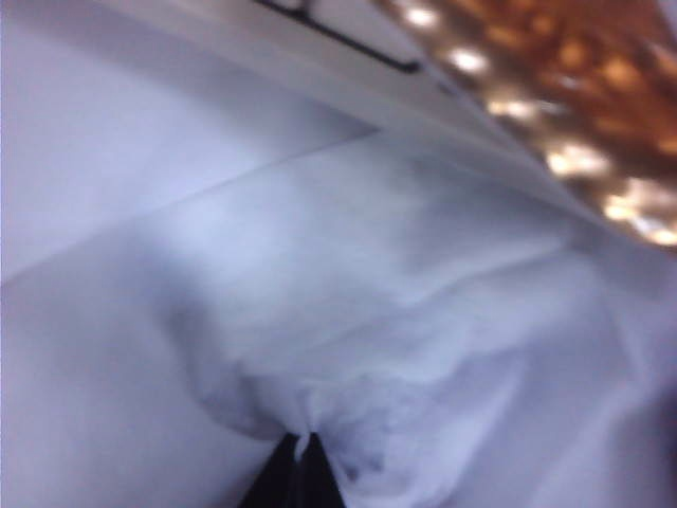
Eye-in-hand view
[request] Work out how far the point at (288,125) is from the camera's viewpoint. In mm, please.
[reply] I'd say 109 millimetres.
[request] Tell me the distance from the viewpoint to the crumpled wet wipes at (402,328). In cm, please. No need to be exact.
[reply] About 11 centimetres from the camera.
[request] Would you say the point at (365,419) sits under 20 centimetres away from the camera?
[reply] Yes.
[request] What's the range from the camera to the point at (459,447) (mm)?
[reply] Estimated at 107 millimetres.
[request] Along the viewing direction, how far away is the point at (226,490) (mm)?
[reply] Approximately 105 millimetres.
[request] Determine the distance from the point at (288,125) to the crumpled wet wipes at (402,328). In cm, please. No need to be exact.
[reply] roughly 5 centimetres
